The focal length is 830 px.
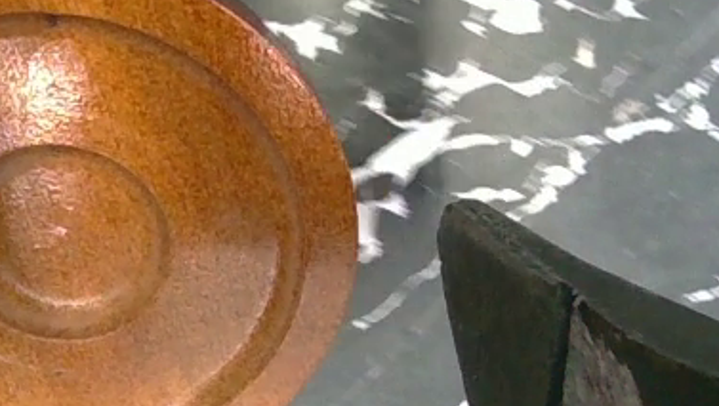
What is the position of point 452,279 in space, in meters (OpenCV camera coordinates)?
(0.015, 0.013, 0.147)

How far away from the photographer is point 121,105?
5.30 inches

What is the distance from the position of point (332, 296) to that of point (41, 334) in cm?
5.5

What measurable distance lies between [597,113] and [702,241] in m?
0.039

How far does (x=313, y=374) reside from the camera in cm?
18.0

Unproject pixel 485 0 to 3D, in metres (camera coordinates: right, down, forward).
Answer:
(0.022, -0.036, 0.149)

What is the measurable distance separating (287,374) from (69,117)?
0.065 metres

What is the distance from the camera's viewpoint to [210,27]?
13.1 centimetres

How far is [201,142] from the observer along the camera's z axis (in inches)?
5.50

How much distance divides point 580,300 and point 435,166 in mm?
65

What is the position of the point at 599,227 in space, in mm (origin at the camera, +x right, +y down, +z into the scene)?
(47, 4, 174)

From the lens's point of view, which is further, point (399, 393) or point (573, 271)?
point (399, 393)

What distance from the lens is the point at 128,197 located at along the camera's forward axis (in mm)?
143

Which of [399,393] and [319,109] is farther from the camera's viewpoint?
[399,393]

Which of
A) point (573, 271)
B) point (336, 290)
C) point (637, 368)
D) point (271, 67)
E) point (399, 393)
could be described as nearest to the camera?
point (637, 368)

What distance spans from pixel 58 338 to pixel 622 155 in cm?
11.4

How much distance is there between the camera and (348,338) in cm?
17.7

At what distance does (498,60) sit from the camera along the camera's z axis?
15.4 centimetres

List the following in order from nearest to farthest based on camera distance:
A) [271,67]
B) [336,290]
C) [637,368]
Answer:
[637,368]
[271,67]
[336,290]

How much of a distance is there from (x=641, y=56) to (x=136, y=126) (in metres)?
0.093

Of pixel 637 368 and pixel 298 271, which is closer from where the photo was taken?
pixel 637 368

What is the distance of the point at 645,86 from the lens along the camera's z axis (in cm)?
16.2

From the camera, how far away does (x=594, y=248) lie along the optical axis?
6.94 inches
